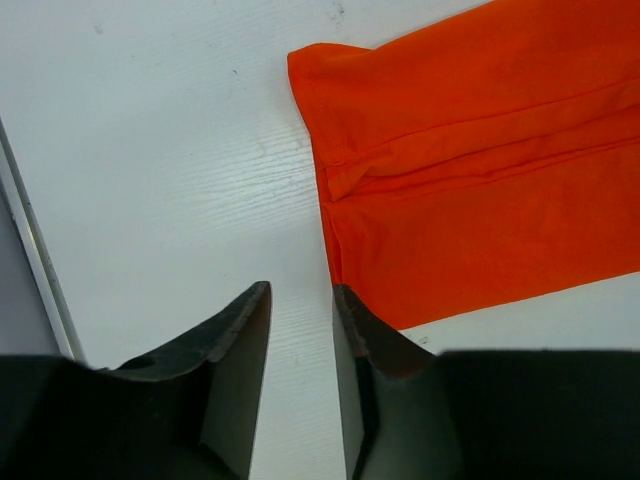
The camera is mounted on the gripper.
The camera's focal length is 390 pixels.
Could you tell me how far apart pixel 527,341 and pixel 171,243 really are? Give it in centimetres. Just the number.
31.3

Give me the depth of pixel 457,227. Give it in centimetres. Just the number.
31.0

How far from the camera would you say pixel 527,341 is? Give it in centimetres. Just the number.
33.2

Judging from the image, how far is pixel 457,227 from pixel 436,109? Give it in centimetres. Just the number.
9.2

Depth to pixel 171,243, please. Give it in centimetres. Just the number.
32.6

From the camera, how far is pixel 436,109? Give it in centimetres. Just the number.
28.9

Can you measure pixel 307,321 to pixel 249,281? Give it in centimetres. Just the number.
6.0

